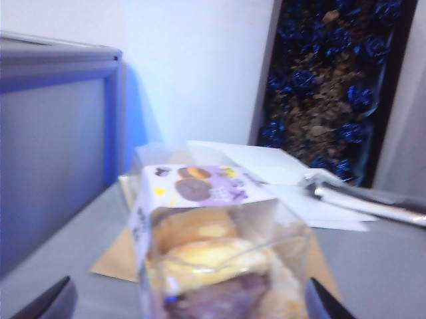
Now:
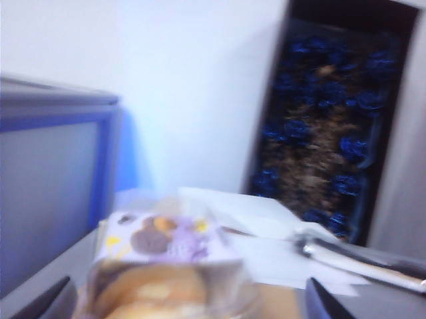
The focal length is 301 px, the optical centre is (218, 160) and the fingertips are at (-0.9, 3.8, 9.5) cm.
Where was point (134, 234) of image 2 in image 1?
[176, 183]
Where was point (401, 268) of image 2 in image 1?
[406, 205]
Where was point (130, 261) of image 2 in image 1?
[182, 207]
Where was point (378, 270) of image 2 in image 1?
[384, 207]
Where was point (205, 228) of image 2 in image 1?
[234, 174]
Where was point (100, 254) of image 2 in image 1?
[154, 203]
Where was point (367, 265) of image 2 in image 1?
[374, 204]
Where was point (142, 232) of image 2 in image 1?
[182, 181]
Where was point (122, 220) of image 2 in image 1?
[158, 172]
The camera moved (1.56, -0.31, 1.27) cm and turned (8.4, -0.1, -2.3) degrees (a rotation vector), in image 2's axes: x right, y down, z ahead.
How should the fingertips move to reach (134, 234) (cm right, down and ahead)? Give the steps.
Same point in image 1: (176, 183)
Lens distortion: small
With the camera's turn undone = (176, 183) rotated by (-8.4, 0.1, 2.3) degrees = (174, 226)
Disparity in x = 174 - 134 = 40 px
Pixels from centre = 174 - 218 = -44 px
Depth = (focal length × move right - pixels from centre × move ahead) / disparity = (301 × 1.56 - (-44) × 1.27) / 40 = (469.56 - (-55.88)) / 40 = 525.44 / 40 = 13.1 cm
Right of the camera = (x - centre x) × depth / focal length = (134 - 218) × 13.1 / 301 = -3.7 cm
Down from the camera = (y - centre y) × depth / focal length = (234 - 160) × 13.1 / 301 = 3.2 cm
From the fingertips = (right, down, depth) - fingertips = (-3.7, 3.2, 13.1) - (-0.9, 3.8, 9.5) = (-2.8, -0.6, 3.6) cm
Between the fingers? no
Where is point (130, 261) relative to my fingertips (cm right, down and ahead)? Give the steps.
Same point in image 1: (182, 207)
Lens distortion: small
With the camera's turn undone = (182, 207) rotated by (-8.4, 0.1, 2.3) degrees = (178, 252)
Disparity in x = 178 - 130 = 48 px
Pixels from centre = 178 - 218 = -40 px
Depth = (focal length × move right - pixels from centre × move ahead) / disparity = (301 × 1.56 - (-40) × 1.27) / 48 = (469.56 - (-50.8)) / 48 = 520.36 / 48 = 10.8 cm
Right of the camera = (x - centre x) × depth / focal length = (130 - 218) × 10.8 / 301 = -3.2 cm
Down from the camera = (y - centre y) × depth / focal length = (261 - 160) × 10.8 / 301 = 3.6 cm
From the fingertips = (right, down, depth) - fingertips = (-3.2, 3.6, 10.8) - (-0.9, 3.8, 9.5) = (-2.3, -0.2, 1.3) cm
Between the fingers? maybe
